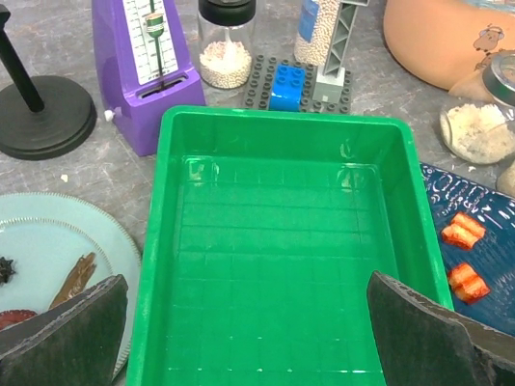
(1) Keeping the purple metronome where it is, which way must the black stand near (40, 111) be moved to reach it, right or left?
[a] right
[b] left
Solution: [a] right
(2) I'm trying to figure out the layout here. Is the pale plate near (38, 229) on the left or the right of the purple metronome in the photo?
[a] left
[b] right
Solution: [a] left
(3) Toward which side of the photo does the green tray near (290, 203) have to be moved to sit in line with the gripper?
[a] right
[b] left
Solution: [b] left
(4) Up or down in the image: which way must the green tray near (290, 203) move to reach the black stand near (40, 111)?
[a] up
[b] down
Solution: [a] up
